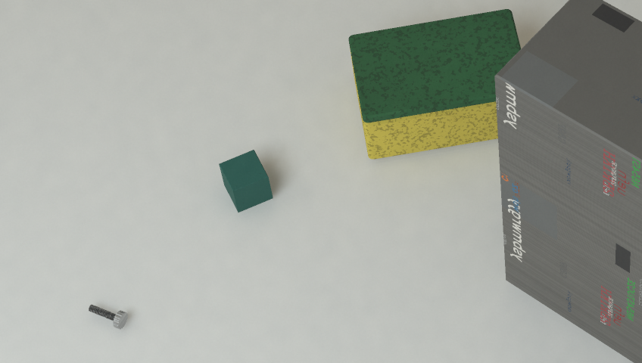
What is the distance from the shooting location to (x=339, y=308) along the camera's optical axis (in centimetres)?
103.3

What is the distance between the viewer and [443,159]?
108.3cm

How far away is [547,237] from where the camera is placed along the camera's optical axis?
96.5 cm

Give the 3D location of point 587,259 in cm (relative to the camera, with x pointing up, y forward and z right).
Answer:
(-3.8, 95.2, 13.0)

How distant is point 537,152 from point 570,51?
0.051 meters

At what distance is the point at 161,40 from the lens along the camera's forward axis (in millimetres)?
1155

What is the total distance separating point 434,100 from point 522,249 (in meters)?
0.108

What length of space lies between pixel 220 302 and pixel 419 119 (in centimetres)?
14.7

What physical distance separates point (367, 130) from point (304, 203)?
54 millimetres

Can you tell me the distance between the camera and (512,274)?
40.23 inches

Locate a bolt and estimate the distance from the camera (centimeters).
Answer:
(116, 318), 103.4 centimeters

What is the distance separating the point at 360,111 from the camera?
108.4 cm

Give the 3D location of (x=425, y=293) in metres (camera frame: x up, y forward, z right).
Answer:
(-0.059, 1.033, 0.055)

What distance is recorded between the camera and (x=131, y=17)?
1.168 meters

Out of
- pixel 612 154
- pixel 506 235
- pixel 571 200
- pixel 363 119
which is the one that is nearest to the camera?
pixel 612 154

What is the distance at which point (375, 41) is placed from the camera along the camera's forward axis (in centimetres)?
108.4

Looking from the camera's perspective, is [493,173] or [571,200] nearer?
[571,200]

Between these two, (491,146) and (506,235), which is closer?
(506,235)
